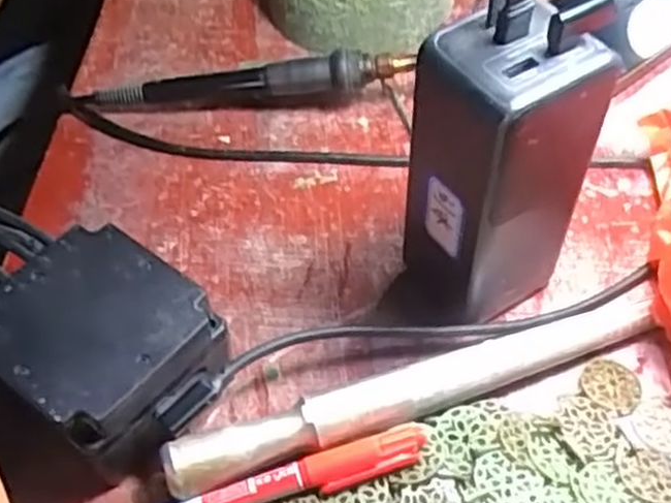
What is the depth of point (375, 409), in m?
0.32
